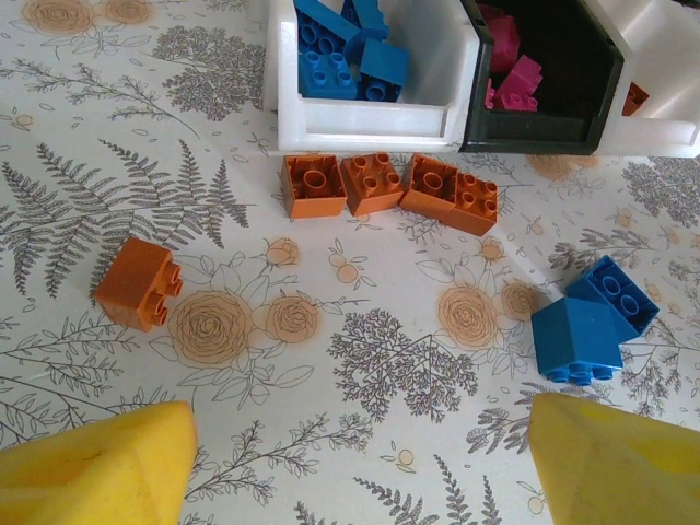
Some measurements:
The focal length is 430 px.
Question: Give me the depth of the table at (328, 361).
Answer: 0.222m

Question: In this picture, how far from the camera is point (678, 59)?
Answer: 0.365m

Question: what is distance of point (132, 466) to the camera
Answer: 0.071m

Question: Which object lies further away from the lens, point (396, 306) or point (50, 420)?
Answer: Point (396, 306)

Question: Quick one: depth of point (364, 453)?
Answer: 0.206m

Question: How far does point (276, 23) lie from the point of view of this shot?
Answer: 0.220m

